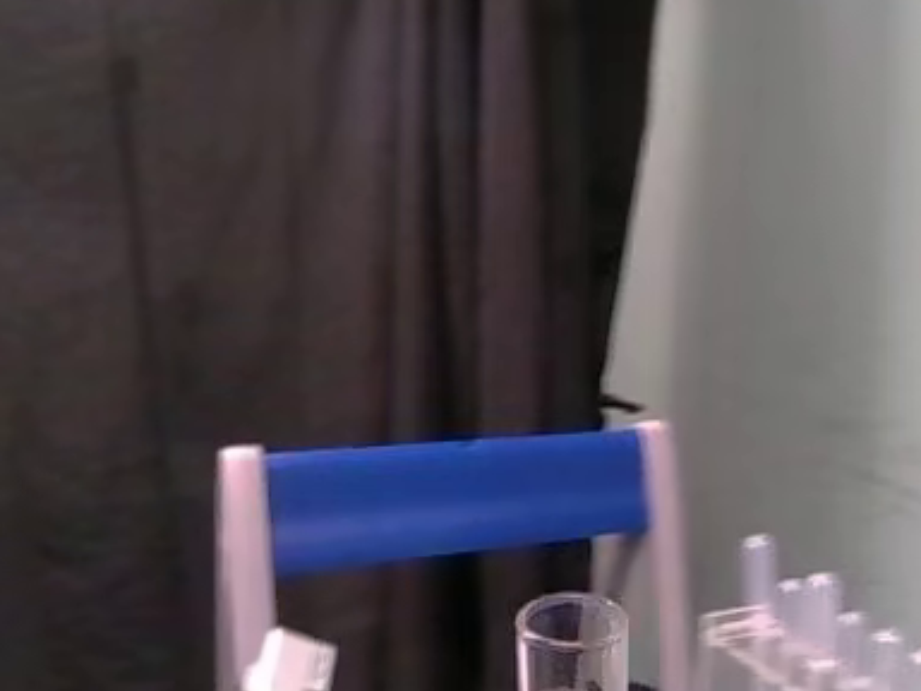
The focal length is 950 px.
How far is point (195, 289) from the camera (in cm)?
117.0
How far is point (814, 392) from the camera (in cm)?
107.7
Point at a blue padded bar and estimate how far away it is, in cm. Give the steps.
Location: (401, 502)
Endpoints: (451, 441), (461, 551)
Span in the image = √((461 - 451)² + (551 - 441)²) = 110 px
True span ≈ 7.0 cm
Depth = focal length × true span / span in the image = 950 × 7.0 / 110 = 60.5 cm
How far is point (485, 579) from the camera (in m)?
1.018
